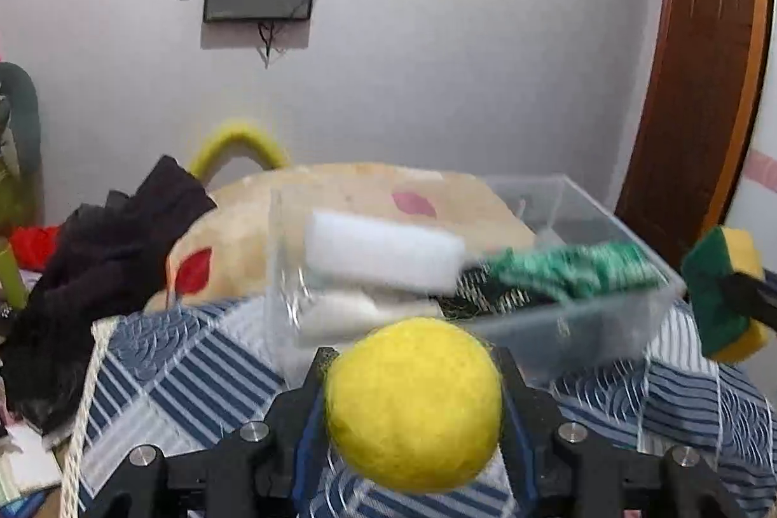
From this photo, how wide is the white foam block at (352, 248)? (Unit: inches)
Roughly 1.2in.
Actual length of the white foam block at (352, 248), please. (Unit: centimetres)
It measures roughly 7.5cm.
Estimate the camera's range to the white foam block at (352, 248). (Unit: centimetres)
It's roughly 17.8cm from the lens.
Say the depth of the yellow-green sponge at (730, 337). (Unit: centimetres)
It's roughly 14.0cm from the lens.
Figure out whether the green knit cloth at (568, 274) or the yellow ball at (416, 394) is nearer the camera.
The yellow ball is nearer.
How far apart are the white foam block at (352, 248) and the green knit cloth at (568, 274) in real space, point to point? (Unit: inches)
About 5.2in, straight-line.
